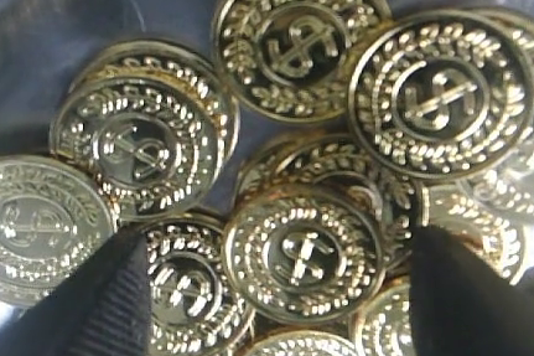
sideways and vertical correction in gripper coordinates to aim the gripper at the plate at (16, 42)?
5cm left, then 4cm up

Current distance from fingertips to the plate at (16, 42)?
7cm

